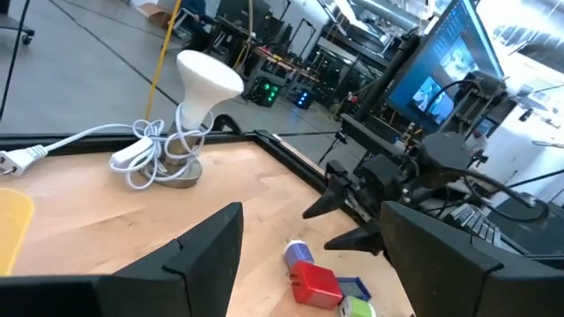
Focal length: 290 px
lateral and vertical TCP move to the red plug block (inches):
1 to the right, 8 down
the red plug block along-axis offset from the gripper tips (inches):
7
